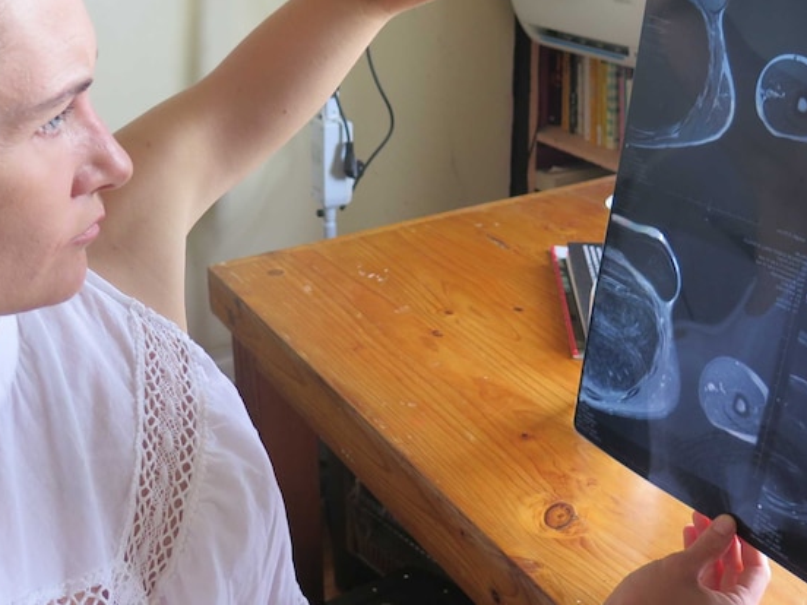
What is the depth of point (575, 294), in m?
1.17
